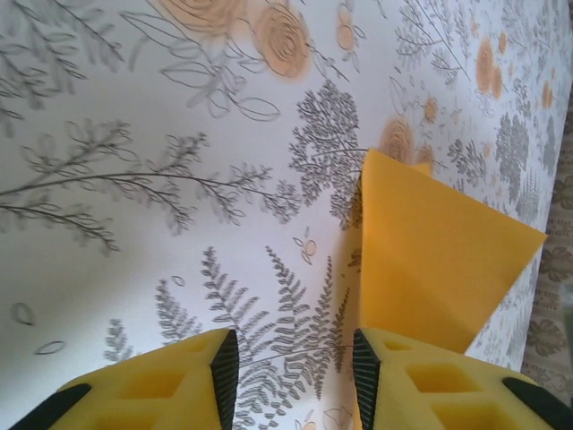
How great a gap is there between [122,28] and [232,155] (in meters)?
0.051

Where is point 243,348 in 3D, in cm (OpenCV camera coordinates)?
(-1.9, 5.5, 14.4)

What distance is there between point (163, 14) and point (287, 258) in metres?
0.102

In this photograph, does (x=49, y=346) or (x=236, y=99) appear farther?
(x=236, y=99)

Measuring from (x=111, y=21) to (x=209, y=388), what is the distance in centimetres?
9.7

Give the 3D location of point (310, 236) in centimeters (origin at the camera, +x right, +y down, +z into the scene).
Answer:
(1.0, 1.0, 16.6)

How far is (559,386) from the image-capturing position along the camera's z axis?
2.022 feet

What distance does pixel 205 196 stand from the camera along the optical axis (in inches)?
4.83

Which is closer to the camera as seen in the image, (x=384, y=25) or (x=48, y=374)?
(x=48, y=374)

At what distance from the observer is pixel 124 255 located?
0.345ft

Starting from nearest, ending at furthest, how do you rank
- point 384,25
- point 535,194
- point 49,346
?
point 49,346
point 384,25
point 535,194

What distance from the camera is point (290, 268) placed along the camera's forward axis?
0.158 metres

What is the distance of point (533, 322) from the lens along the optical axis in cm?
65.8

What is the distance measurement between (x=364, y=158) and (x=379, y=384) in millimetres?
141

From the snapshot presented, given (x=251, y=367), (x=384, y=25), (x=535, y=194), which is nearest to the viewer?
(x=251, y=367)

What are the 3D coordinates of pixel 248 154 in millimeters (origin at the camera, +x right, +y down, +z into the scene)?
(-16, -23, 134)

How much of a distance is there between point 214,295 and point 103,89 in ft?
0.253

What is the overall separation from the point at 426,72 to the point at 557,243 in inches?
24.31

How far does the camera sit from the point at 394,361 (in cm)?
6.9

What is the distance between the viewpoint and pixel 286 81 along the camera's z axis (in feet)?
0.470

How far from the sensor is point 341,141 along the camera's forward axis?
17.4cm

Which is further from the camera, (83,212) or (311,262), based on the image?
(311,262)

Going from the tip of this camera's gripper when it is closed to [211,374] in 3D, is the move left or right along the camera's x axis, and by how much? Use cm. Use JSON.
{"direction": "left", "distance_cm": 1.7}

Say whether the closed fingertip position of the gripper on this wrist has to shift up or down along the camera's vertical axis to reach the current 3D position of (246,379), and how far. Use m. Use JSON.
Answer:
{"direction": "down", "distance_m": 0.035}

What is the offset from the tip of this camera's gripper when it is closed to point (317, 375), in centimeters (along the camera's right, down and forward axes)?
(1.3, 5.0, 8.9)

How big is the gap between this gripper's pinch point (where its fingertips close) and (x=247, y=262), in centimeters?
5.2

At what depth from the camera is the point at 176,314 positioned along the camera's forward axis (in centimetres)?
12.0
